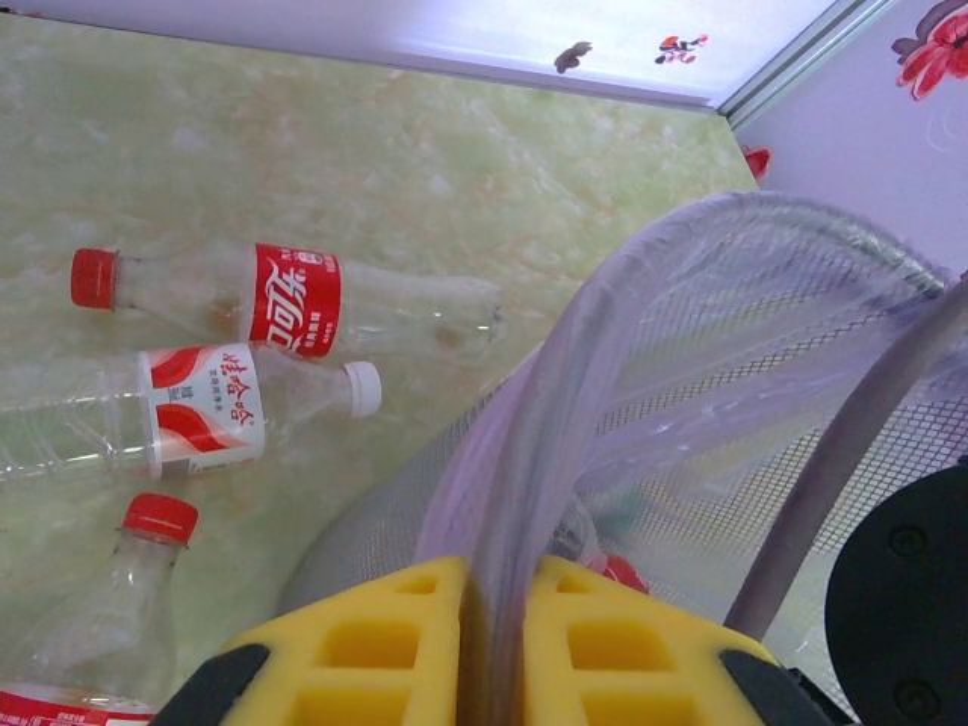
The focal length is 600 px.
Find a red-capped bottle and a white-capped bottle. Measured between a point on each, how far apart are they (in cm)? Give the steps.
Red-capped bottle: at (288, 300), depth ≈ 31.9 cm
White-capped bottle: at (197, 406), depth ≈ 27.5 cm
Difference across the image ≈ 6.1 cm
Depth difference = 31.9 - 27.5 = 4.4 cm
Distance = √(difference across the image² + depth difference²) = √(6.1² + 4.4²) = 7.5 cm
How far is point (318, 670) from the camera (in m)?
0.061
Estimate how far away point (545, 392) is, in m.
0.093
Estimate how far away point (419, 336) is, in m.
0.419
